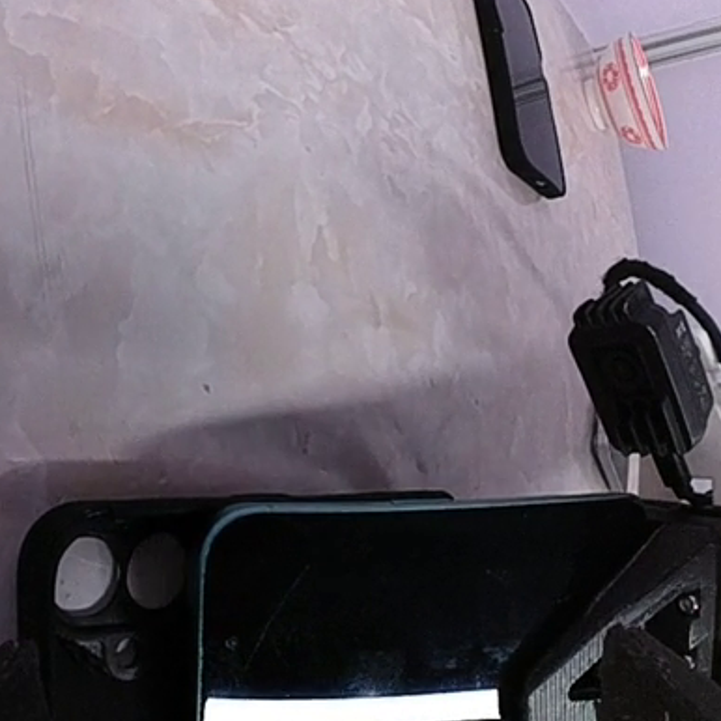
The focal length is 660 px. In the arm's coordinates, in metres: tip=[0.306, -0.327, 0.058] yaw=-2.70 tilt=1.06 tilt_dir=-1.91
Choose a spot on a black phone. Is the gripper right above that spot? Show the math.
Black phone: at (525, 124)
Where the gripper would land: (134, 636)
Gap right in the image ≈ 0.225 m
Gap up in the image ≈ 0.219 m
Image right, in the arm's axes = (cos(yaw), sin(yaw)) = (cos(-2.70), sin(-2.70)) = (-0.904, -0.427)
Image up, in the arm's axes = (-sin(yaw), cos(yaw)) = (0.427, -0.904)
Move = gap right · image right + gap up · image up = 0.225 · (-0.904, -0.427) + 0.219 · (0.427, -0.904) = (-0.110, -0.294) m
New position = tip + move = (0.306, -0.327) + (-0.110, -0.294) = (0.196, -0.621) m
Length of the move = √((-0.110)² + (-0.294)²) = 0.314 m
Lined up (within 0.02 m)? 0.314 ≥ 0.02, so no
